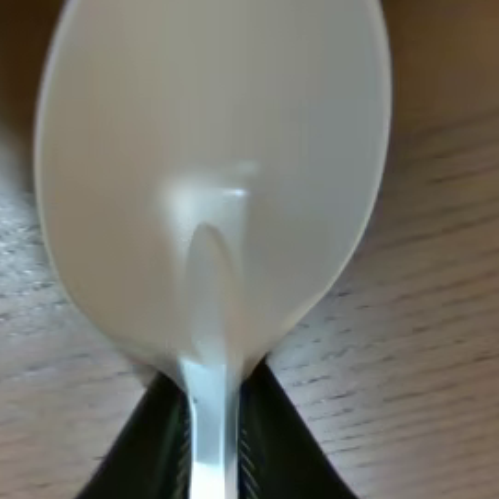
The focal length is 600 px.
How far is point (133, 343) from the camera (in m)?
0.085
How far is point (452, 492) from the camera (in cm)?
11.0
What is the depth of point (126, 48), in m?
0.065
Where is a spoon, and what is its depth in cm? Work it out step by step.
Position in the image: (212, 131)
Edges: (37, 195), (374, 195)
Span in the image = 374 - 37 = 337 px
True span: about 4.2 cm
Distance from the camera = focal length * true span / span in the image = 600 * 4.2 / 337 = 7.5 cm
